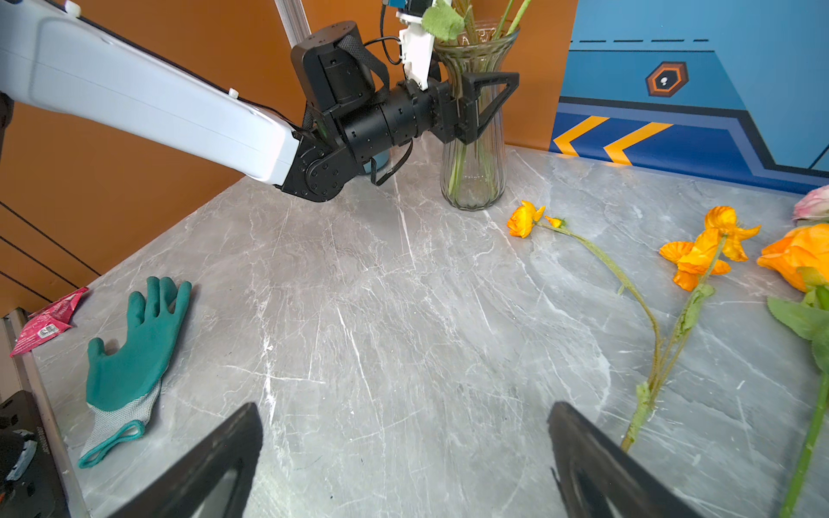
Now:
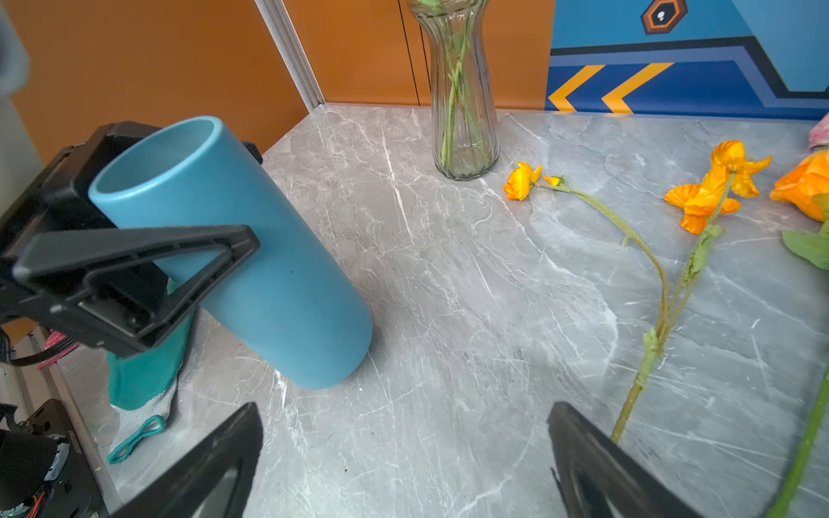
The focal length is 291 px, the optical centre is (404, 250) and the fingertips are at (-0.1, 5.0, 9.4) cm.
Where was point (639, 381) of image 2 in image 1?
[631, 433]
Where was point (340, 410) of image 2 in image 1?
[329, 432]
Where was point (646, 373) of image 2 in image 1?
[638, 425]
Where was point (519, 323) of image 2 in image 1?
[515, 361]
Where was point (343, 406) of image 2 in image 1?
[333, 429]
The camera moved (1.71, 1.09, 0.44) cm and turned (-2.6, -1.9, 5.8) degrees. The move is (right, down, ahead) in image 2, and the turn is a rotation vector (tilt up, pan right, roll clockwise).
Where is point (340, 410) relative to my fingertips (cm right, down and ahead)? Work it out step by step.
Same point in image 1: (329, 432)
Lens distortion: small, but non-square pixels can throw off triangulation
Depth ≈ 29.1 cm
Right of the camera ≈ -6.4 cm
Down from the camera ≈ 15.0 cm
Offset = (right, down, depth) - fingertips = (-6.4, 15.0, 29.1) - (-0.1, 5.0, 9.4) = (-6.3, 10.0, 19.7) cm
Between the fingers? no
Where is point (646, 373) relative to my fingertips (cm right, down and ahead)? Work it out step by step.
Same point in image 1: (638, 425)
Lens distortion: small
Corrected for the turn = (638, 425) rotated by (2.6, 1.9, -5.8) degrees = (664, 387)
Shift in x = 664 - 646 = 18 px
Pixels from centre = 664 - 404 = 260 px
Depth = (focal length × move right - pixels from centre × move ahead) / shift = (291 × 1.71 - 260 × 0.44) / 18 = (497.61 - 114.4) / 18 = 383.21 / 18 = 21.3 cm
Right of the camera ≈ 17.8 cm
Down from the camera ≈ 8.4 cm
Offset = (right, down, depth) - fingertips = (17.8, 8.4, 21.3) - (-0.1, 5.0, 9.4) = (17.9, 3.4, 11.9) cm
Between the fingers? no
